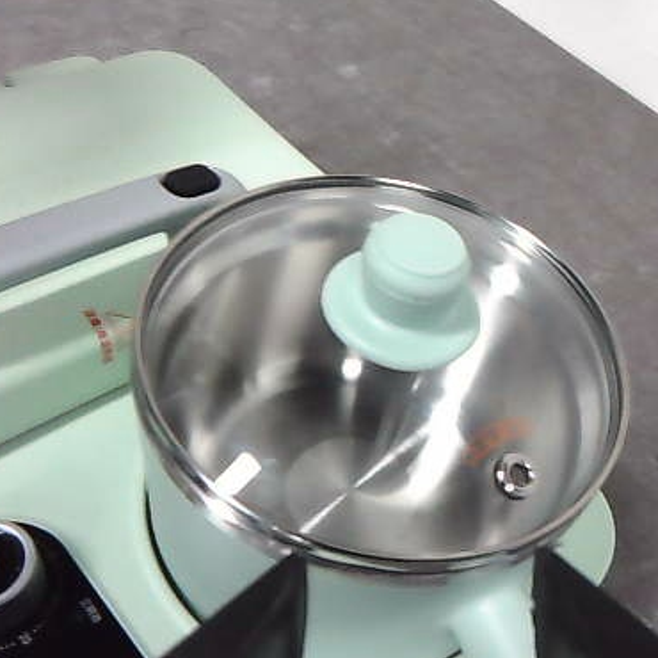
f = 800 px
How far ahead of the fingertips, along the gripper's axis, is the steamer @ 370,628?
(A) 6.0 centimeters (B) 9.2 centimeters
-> (B) 9.2 centimeters
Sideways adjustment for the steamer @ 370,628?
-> Left by 1.5 centimeters.
